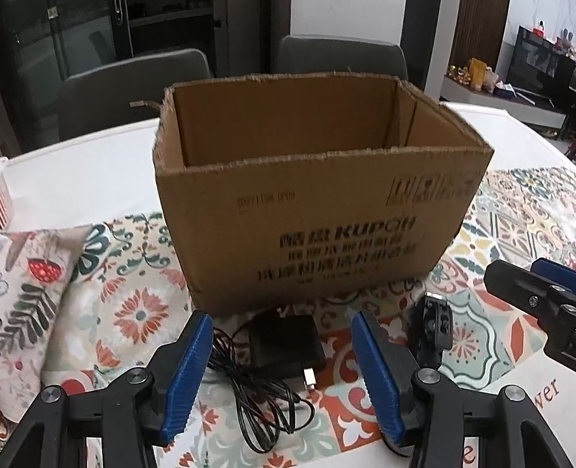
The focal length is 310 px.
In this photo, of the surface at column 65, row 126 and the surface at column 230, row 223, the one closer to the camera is the surface at column 230, row 223.
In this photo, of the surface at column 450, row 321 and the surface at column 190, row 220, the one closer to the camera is the surface at column 190, row 220.
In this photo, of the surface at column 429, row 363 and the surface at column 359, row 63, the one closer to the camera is the surface at column 429, row 363.
